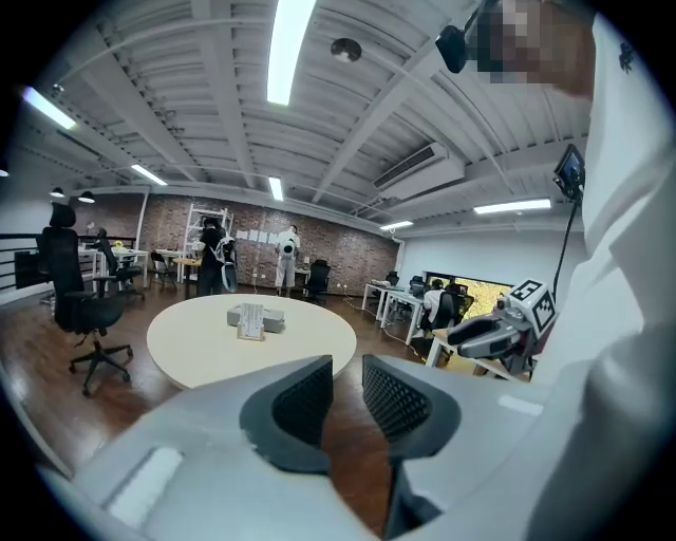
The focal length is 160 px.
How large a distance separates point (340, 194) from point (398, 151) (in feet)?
6.752

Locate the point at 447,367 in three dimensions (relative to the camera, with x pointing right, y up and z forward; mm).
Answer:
(1307, -1171, 1621)

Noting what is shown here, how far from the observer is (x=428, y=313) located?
2099mm

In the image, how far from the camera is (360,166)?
2580mm

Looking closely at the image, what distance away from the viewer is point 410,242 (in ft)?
16.236

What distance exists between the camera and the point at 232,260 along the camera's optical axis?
2135 millimetres

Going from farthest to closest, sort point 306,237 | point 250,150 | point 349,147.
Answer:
1. point 306,237
2. point 250,150
3. point 349,147

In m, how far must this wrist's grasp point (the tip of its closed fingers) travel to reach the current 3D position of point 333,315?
0.939

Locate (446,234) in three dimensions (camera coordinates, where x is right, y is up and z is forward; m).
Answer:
(2.797, 1.074, 3.819)

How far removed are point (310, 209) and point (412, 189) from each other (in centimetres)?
273.5

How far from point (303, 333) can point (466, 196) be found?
361.5 centimetres

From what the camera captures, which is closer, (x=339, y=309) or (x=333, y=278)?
(x=339, y=309)

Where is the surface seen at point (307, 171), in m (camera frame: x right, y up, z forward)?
(-0.727, 2.139, 2.976)

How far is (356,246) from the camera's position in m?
4.897

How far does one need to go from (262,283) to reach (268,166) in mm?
2942

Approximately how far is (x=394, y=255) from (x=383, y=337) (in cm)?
353.4

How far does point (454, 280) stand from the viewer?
364.3cm

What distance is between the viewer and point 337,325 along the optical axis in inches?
33.42

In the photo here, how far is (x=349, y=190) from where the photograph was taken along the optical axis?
3.598 metres

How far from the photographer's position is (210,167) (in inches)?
87.06

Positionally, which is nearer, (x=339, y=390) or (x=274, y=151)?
(x=339, y=390)

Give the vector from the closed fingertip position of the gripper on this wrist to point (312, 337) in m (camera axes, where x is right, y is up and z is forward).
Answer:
(-0.143, -0.230, 0.563)

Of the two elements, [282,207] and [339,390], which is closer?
[339,390]

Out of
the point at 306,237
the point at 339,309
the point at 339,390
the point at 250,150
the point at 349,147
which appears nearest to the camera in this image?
the point at 339,390

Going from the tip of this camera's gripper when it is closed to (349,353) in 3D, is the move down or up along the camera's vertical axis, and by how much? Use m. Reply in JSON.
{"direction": "down", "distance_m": 0.255}

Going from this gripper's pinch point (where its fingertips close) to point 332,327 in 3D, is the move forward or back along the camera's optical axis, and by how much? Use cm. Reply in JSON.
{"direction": "forward", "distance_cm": 71.2}

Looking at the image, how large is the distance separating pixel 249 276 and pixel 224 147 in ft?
10.217
